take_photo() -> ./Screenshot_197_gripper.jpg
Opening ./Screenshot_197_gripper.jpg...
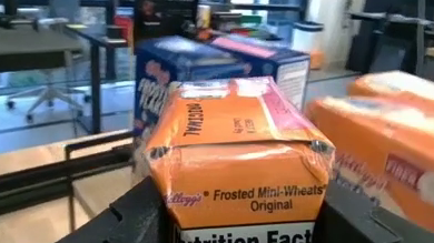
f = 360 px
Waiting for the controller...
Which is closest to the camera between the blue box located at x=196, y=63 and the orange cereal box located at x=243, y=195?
The orange cereal box
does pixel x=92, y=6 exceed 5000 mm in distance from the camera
No
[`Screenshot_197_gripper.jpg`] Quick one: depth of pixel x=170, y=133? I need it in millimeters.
Approximately 84 mm
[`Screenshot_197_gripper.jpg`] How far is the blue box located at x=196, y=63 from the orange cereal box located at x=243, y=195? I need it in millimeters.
Approximately 137 mm
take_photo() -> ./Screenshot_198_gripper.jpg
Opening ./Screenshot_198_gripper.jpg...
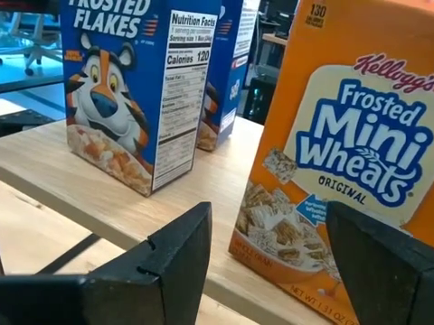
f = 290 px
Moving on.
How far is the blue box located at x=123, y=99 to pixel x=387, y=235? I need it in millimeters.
Approximately 136 mm
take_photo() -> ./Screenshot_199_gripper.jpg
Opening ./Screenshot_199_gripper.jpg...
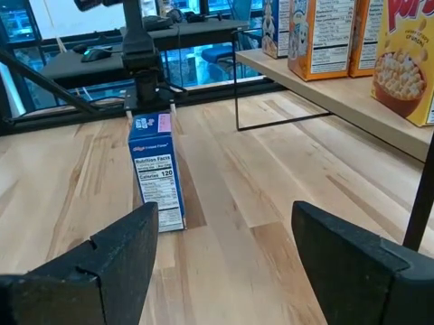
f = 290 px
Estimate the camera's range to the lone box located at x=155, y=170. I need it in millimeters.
Approximately 293 mm
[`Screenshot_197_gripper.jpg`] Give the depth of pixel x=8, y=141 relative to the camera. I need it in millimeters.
Approximately 2388 mm
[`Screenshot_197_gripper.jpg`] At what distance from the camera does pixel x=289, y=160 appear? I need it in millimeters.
Approximately 77 mm
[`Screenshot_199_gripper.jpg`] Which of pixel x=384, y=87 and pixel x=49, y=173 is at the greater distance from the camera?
Pixel x=49, y=173
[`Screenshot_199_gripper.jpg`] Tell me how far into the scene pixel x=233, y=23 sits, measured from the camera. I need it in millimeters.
Approximately 1163 mm
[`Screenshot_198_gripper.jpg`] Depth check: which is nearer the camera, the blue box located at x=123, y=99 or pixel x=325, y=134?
Pixel x=325, y=134
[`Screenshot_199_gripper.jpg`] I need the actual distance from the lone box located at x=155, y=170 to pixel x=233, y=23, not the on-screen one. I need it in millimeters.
Approximately 1044 mm
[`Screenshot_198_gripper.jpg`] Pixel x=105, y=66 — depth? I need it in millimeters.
Approximately 156 mm
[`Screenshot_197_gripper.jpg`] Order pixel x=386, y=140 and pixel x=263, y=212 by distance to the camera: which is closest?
Pixel x=263, y=212
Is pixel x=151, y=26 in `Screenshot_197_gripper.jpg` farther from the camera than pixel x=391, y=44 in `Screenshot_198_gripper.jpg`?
Yes
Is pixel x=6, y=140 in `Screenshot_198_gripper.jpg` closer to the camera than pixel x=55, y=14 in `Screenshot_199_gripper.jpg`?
Yes
